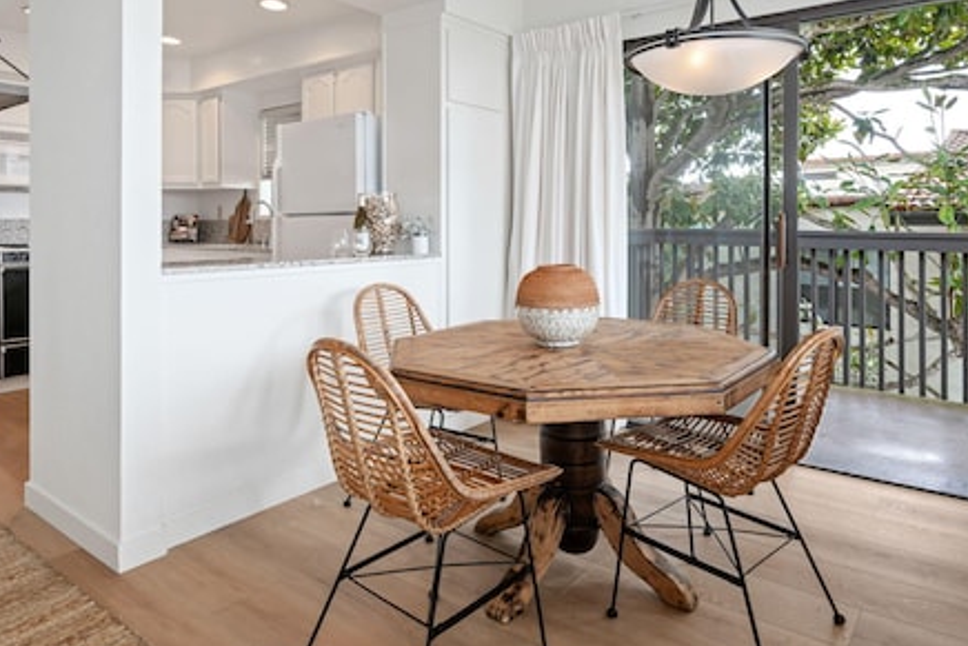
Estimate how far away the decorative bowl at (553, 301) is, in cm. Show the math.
Opposite edges: (515, 305), (601, 305)
Actual span ≈ 26.8 cm
Apparent span = 601 - 515 = 86 px
Focal length ≈ 690 px
Depth = focal length × actual span / apparent span = 690 × 26.8 / 86 = 215.0 cm
